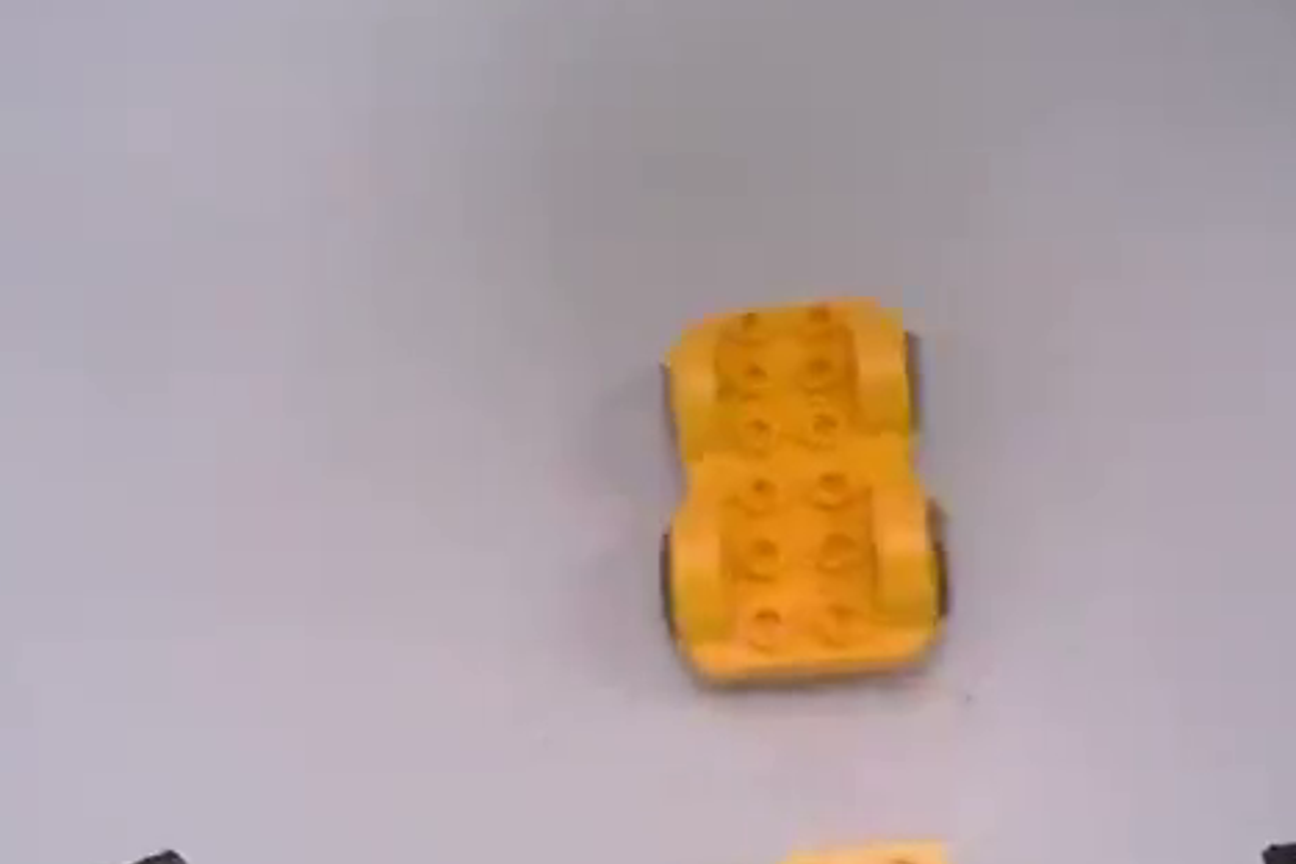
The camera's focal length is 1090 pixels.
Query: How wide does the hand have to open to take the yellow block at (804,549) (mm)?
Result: Probably around 51 mm.
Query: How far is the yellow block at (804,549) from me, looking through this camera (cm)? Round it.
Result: The depth is 23 cm.
